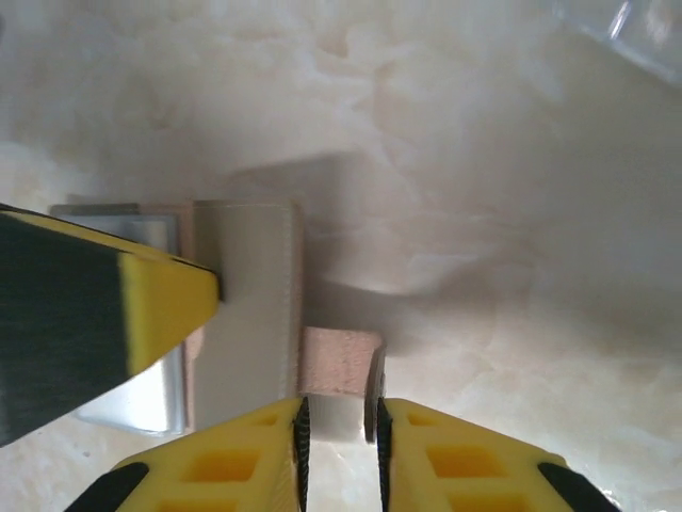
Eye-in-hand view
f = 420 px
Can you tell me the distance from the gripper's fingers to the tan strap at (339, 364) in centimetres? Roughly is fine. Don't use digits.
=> five centimetres
